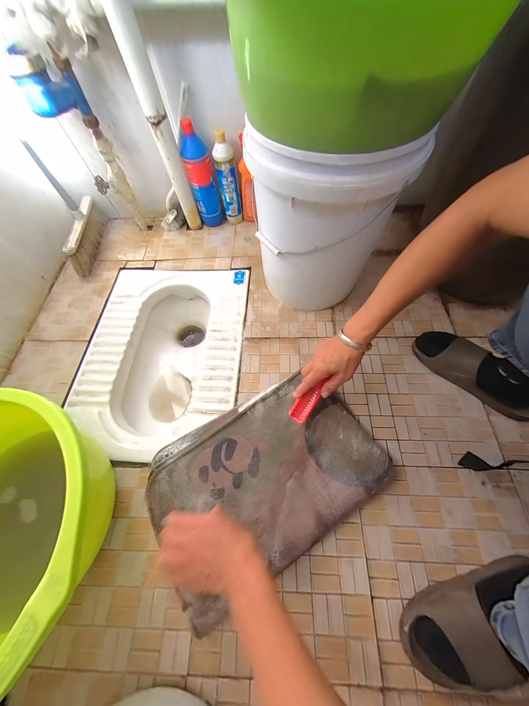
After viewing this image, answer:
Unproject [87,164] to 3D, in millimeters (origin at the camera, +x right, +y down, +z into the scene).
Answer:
(-501, -532, 648)

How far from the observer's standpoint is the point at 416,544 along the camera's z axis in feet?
1.30

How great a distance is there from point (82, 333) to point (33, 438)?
27.1cm

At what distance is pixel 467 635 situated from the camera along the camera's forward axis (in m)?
0.30

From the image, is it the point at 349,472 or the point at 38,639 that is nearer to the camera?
the point at 38,639

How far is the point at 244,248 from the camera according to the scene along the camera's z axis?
0.74 meters

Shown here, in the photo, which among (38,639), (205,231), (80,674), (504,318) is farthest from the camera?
(205,231)

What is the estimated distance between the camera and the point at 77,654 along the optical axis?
354mm

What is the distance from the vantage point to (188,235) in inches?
30.96

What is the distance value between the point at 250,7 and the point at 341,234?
0.826 ft

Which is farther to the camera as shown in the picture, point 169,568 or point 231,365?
point 231,365

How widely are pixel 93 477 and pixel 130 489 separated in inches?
3.13

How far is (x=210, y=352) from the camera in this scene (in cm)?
59.2

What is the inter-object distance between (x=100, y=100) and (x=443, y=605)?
3.816 feet

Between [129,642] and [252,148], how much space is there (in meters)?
0.79

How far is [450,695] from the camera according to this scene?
319 mm

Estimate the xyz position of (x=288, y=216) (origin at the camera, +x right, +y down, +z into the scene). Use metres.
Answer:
(0.041, -0.230, 0.386)

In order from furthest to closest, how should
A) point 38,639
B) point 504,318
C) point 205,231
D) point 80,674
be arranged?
point 205,231 → point 504,318 → point 80,674 → point 38,639

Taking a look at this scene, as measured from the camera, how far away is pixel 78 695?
0.33 metres

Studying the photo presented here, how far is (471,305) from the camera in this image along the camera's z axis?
0.57m

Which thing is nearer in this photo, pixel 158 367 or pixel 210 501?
pixel 210 501

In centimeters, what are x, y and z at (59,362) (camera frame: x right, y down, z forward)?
(-51.7, 2.3, 57.9)

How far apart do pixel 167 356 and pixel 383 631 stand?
2.371 ft
